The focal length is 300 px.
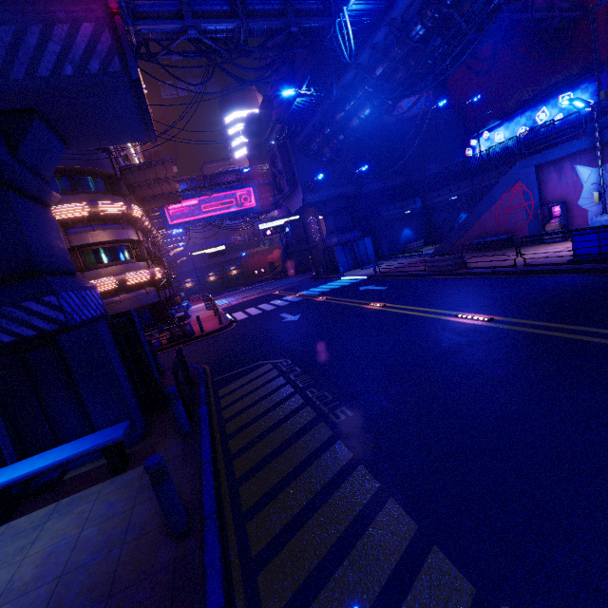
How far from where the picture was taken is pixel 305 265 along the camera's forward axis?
49.0 meters

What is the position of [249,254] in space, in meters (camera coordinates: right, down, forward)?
(-12.39, -11.31, 68.94)

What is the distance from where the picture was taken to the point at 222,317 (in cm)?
2191

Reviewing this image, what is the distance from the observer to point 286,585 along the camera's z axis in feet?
10.2

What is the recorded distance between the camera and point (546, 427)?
4.20 meters

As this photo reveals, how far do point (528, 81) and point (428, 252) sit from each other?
1756 centimetres

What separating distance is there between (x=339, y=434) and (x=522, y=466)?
2.61 meters

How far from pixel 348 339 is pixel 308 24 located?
54.0 feet

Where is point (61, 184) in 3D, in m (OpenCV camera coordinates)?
(-15.21, -7.47, 19.05)

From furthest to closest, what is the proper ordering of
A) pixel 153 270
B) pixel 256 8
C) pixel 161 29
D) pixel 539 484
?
pixel 153 270, pixel 256 8, pixel 161 29, pixel 539 484

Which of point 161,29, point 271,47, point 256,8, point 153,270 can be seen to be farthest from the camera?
point 153,270

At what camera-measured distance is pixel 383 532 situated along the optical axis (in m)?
3.38

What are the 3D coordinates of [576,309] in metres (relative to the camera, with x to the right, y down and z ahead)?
(6.91, 0.13, 7.72)

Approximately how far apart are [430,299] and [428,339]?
4.47m

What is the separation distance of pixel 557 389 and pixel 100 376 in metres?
8.39

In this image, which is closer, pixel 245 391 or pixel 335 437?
pixel 335 437

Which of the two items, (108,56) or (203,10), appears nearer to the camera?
(108,56)

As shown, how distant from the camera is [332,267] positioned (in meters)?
31.5

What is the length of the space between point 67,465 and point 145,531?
3516 millimetres

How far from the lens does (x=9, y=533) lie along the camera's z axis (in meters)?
4.77

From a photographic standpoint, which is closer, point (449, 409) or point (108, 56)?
point (449, 409)

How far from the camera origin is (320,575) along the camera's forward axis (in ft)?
10.2

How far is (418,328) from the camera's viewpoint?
31.0 ft
